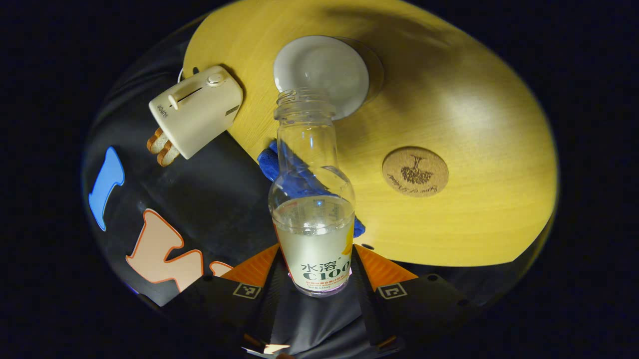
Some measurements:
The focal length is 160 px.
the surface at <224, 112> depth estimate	21.6 centimeters
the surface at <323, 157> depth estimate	9.0 centimeters
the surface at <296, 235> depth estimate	8.8 centimeters
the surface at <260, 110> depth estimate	24.9 centimeters
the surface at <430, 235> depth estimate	26.5 centimeters
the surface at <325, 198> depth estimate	8.8 centimeters
